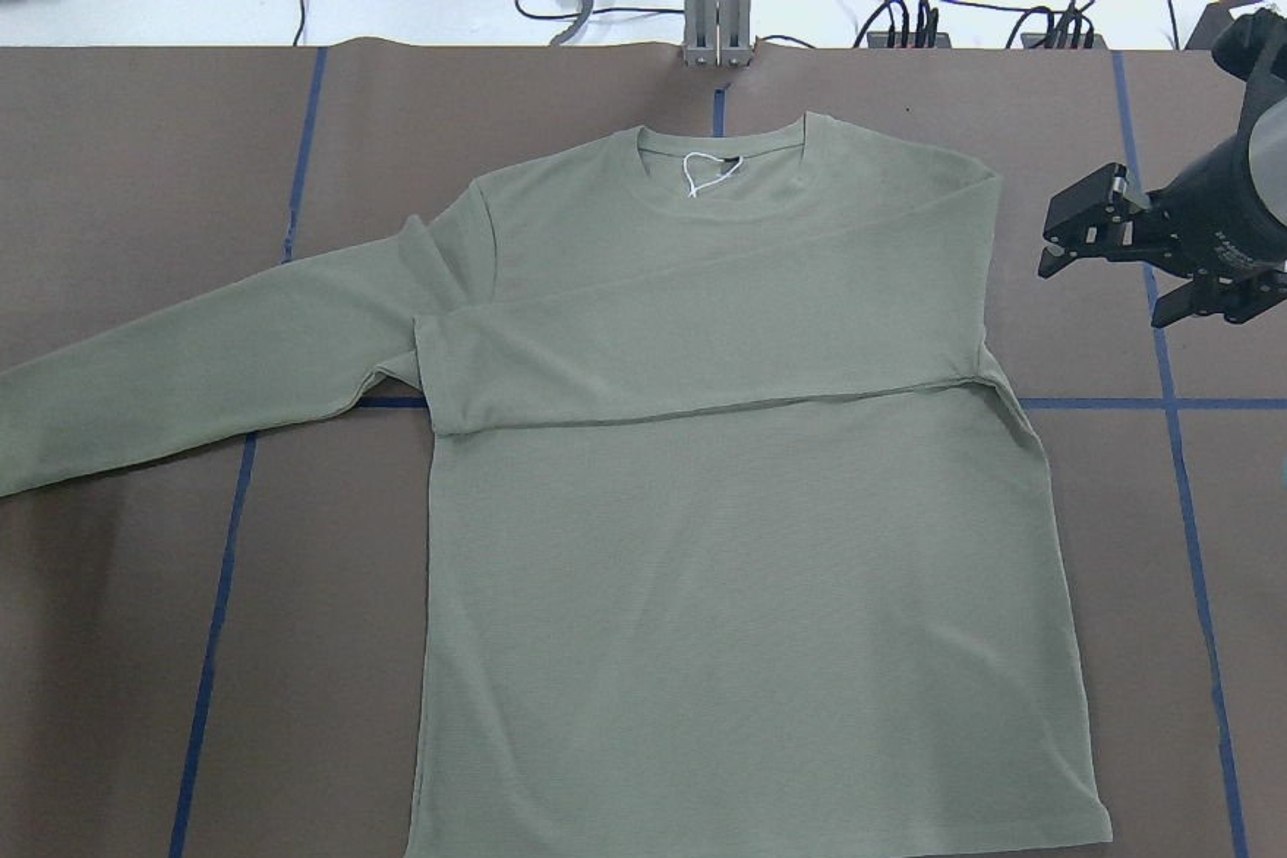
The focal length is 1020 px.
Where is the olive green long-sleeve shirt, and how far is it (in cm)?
(735, 561), 85.0 cm
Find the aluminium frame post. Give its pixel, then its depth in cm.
(716, 32), 99.2 cm
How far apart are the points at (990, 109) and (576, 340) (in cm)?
47.9
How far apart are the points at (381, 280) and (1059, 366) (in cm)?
61.8
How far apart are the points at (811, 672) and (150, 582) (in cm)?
54.2
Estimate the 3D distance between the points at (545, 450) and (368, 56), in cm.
47.5
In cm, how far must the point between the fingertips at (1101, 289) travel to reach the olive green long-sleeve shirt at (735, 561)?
35.0
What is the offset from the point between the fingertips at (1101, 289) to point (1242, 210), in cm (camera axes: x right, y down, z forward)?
1.4, -0.2, -16.8
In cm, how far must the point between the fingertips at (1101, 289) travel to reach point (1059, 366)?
22.1
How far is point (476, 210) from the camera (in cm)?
96.1
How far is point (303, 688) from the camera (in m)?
0.806
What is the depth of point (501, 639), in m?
0.820
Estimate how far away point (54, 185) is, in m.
0.974
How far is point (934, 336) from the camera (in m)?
0.913
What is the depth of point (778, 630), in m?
0.826
